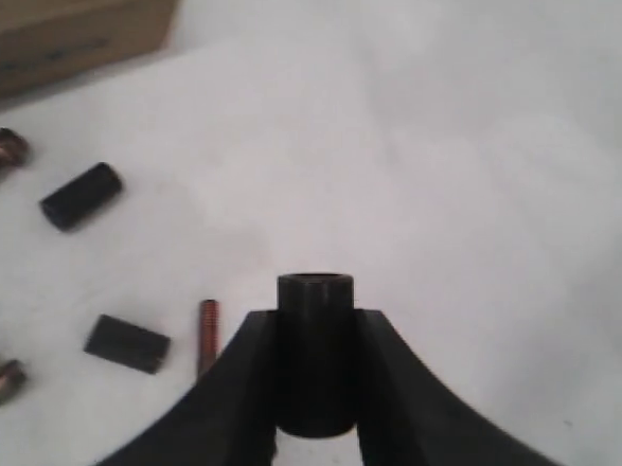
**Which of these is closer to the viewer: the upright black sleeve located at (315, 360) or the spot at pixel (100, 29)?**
the upright black sleeve located at (315, 360)

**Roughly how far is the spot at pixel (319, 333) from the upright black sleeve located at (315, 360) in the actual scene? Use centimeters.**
approx. 0.5 cm

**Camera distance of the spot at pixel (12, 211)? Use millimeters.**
approx. 256 mm

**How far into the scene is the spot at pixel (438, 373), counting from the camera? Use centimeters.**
approx. 32.7 cm

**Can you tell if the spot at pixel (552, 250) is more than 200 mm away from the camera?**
yes

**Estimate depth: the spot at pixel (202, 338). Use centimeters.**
approx. 27.1 cm

